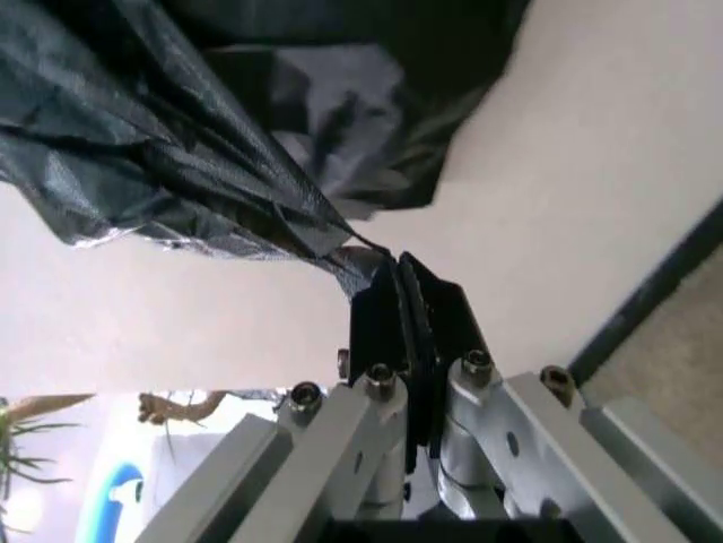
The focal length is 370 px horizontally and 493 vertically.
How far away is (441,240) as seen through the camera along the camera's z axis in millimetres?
438

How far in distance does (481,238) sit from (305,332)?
0.27 meters

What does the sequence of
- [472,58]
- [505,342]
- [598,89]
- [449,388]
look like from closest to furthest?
[449,388] < [472,58] < [598,89] < [505,342]

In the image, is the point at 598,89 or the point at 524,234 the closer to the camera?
the point at 598,89

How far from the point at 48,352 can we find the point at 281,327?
34.4cm

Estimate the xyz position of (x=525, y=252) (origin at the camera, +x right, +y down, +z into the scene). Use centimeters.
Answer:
(21.4, -2.0, 46.2)

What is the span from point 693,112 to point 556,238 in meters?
0.15

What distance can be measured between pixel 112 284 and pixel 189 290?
0.290 feet

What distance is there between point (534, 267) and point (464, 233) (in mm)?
125

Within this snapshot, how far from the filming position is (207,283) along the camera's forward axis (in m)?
0.46

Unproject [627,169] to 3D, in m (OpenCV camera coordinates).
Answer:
(0.286, -0.083, 0.382)

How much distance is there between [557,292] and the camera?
52.7 centimetres

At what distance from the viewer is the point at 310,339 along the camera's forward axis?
57.1 centimetres

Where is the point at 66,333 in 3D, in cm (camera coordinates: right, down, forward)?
(-40.4, 6.1, 50.4)

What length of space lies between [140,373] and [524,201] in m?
0.60

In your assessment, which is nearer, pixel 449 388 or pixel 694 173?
pixel 449 388

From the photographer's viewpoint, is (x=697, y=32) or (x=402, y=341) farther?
(x=697, y=32)

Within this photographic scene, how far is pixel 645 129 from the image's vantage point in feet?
1.15

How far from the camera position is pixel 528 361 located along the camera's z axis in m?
0.67

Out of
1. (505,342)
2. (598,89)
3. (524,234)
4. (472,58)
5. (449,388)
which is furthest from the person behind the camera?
(505,342)

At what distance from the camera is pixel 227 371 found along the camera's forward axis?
61.5cm

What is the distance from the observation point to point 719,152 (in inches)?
14.72

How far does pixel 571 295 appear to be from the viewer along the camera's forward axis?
0.54 meters
